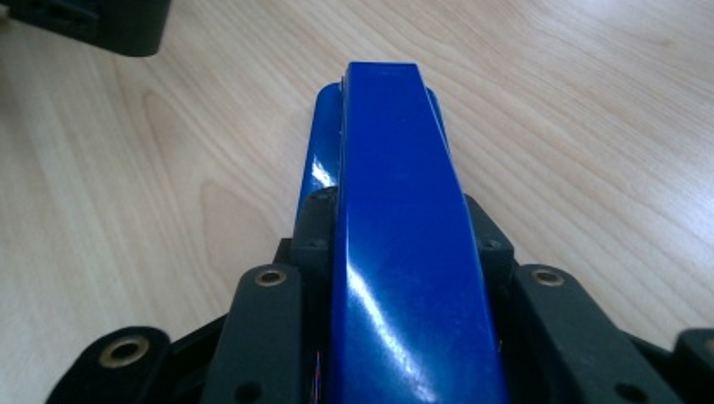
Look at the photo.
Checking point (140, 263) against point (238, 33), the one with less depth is point (140, 263).
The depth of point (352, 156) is 8.8 centimetres.
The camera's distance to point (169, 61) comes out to 17.3 centimetres.
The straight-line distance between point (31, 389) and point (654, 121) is 23.8 centimetres.
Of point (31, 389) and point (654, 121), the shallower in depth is point (31, 389).
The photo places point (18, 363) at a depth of 10.5 centimetres.
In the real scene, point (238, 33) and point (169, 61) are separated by 3.6 centimetres, point to point.
